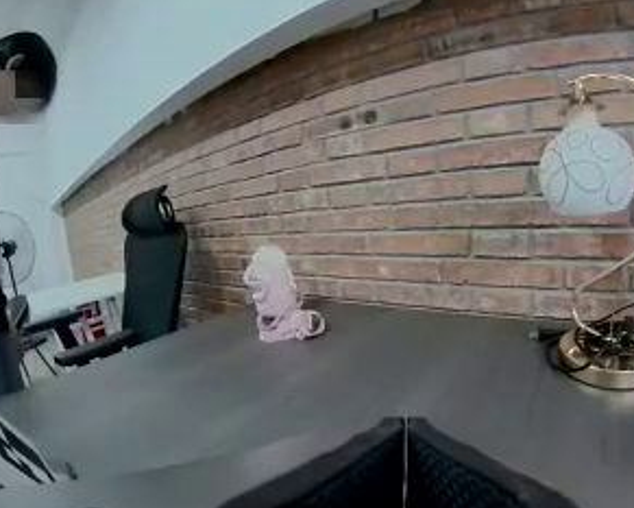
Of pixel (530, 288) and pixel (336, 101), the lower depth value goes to pixel (530, 288).
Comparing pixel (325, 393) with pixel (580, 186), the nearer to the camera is pixel (580, 186).
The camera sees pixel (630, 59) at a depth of 0.338 m.
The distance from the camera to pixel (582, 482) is 0.185 m.
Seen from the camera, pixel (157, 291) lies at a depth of 1.224 m.
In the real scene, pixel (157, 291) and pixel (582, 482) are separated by 1.315 m, point to point.
